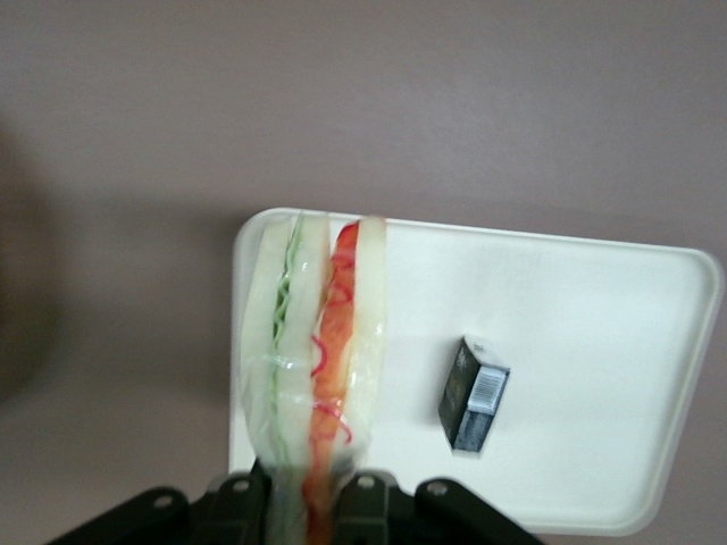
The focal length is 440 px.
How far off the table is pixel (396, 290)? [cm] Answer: 0.0 cm.
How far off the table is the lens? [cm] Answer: 33.7 cm.
